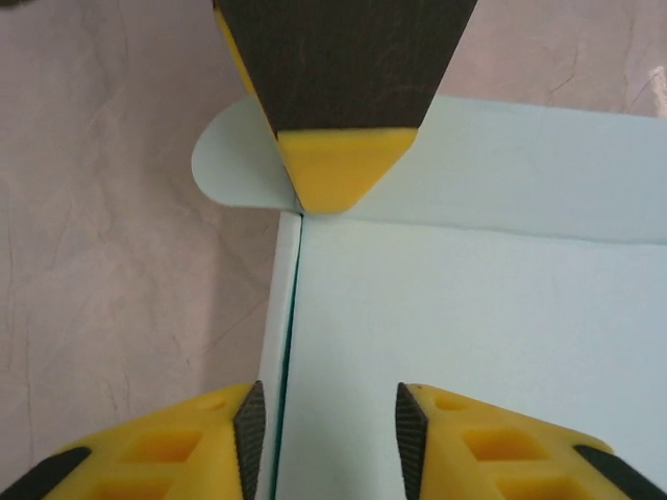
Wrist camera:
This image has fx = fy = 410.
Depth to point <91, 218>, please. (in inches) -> Around 6.6in.
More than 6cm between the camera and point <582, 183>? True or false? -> True.
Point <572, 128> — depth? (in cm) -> Around 12.5cm.
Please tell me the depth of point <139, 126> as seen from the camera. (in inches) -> Around 7.0in.
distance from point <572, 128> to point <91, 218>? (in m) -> Around 0.180m.
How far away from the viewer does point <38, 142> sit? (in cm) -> Around 17.4cm.
